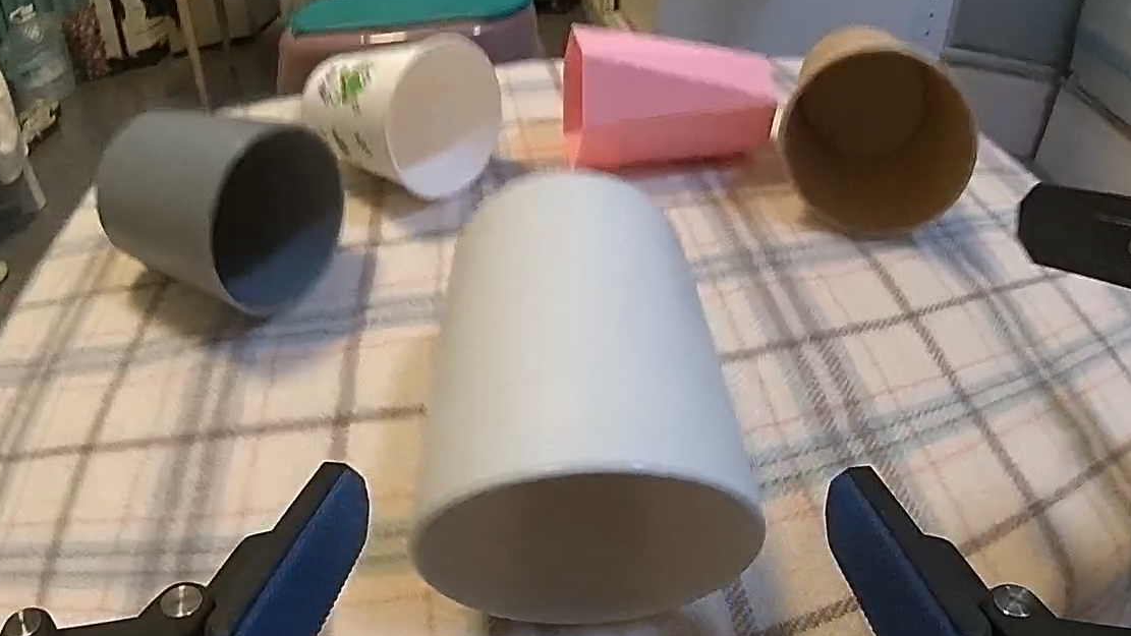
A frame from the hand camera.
Give the pixel coordinates of a pink faceted cup. (Use "absent" if it's out of view.) Answer: (671, 104)
Where in the image do you see a brown paper cup, and how far from the camera (in centimeters)? (Use "absent" if it's out of view.) Answer: (885, 134), 30.1 cm
Point to a grey cup, then give the depth in centimeters. (Use "absent" if it's out of view.) Answer: (213, 206), 17.2 cm
Locate the white printed cup and estimate the distance from the camera (centimeters). (Use "absent" if it's out of view.) Answer: (406, 114), 24.1 cm
